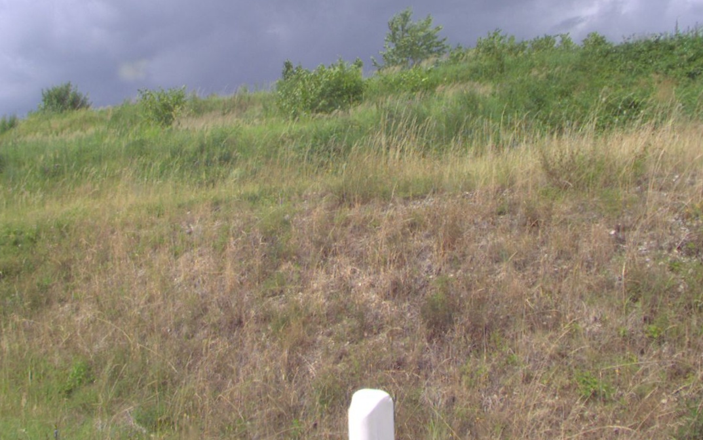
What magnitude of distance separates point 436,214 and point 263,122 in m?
14.4

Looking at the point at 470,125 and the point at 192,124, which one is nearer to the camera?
the point at 470,125

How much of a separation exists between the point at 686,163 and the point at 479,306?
2938 millimetres

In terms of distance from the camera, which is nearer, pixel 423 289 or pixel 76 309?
pixel 423 289

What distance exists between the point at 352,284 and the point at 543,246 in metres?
1.88

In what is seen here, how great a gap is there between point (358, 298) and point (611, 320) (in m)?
2.22

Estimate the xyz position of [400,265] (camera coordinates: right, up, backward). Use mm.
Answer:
(480, -437, -6627)

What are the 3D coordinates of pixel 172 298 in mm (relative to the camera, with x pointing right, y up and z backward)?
(-2031, -858, -7135)

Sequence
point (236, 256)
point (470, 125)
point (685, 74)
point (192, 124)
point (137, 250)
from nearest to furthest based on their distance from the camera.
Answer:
point (236, 256), point (137, 250), point (470, 125), point (685, 74), point (192, 124)

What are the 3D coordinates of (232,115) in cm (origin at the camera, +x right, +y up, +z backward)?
(-429, 362, -2284)

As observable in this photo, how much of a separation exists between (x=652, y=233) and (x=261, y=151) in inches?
477

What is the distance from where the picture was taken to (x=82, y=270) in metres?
8.41

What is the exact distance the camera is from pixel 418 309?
6041 millimetres

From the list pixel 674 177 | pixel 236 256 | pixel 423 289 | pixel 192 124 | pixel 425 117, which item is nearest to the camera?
pixel 423 289

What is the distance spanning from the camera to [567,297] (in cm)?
555

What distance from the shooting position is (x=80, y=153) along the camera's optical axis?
20.2 metres

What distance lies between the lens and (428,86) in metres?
21.2

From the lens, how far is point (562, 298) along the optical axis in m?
5.56

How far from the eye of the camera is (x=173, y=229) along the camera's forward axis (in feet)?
28.4

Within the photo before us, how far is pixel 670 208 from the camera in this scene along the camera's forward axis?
613 centimetres

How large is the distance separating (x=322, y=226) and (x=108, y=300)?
2.73 metres

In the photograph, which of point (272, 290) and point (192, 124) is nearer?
point (272, 290)

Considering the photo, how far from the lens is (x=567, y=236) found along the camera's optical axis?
613cm
